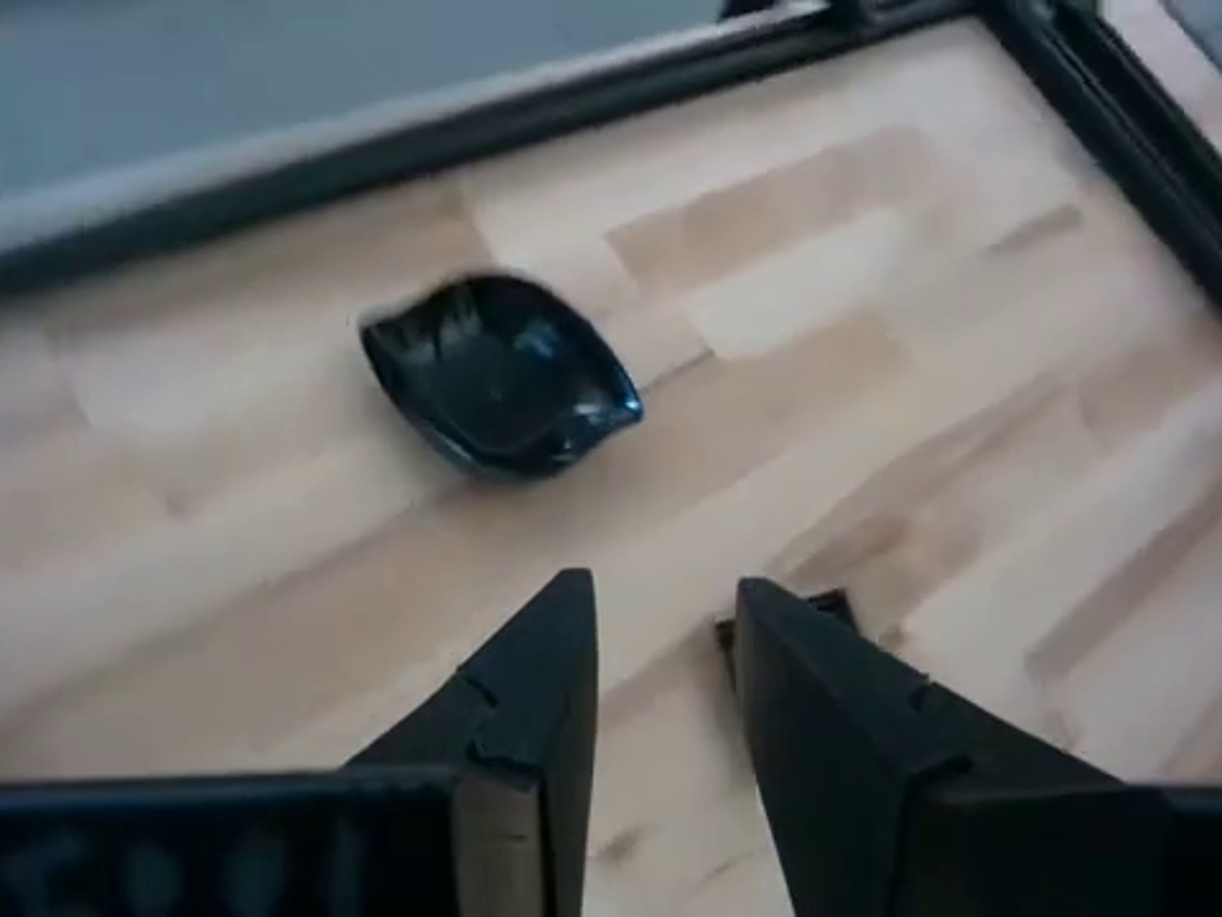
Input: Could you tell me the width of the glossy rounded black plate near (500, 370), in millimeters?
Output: 81 mm
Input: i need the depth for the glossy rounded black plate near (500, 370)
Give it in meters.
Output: 0.33 m
